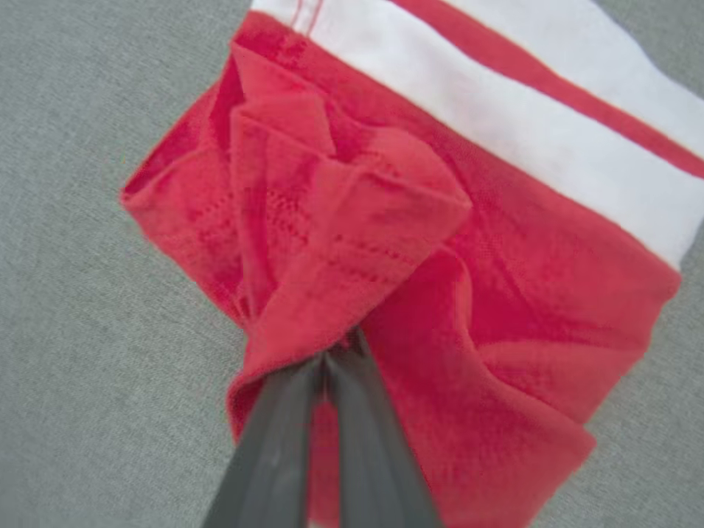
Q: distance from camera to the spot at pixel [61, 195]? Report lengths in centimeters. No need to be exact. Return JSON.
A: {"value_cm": 14}
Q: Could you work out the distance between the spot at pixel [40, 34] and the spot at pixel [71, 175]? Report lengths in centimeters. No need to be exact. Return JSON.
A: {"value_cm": 7}
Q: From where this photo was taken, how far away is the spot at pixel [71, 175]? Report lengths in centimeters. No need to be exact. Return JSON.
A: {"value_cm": 14}
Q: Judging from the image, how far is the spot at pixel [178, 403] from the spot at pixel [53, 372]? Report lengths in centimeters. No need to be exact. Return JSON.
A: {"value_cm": 6}
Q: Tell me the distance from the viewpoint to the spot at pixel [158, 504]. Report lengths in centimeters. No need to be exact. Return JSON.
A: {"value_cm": 14}
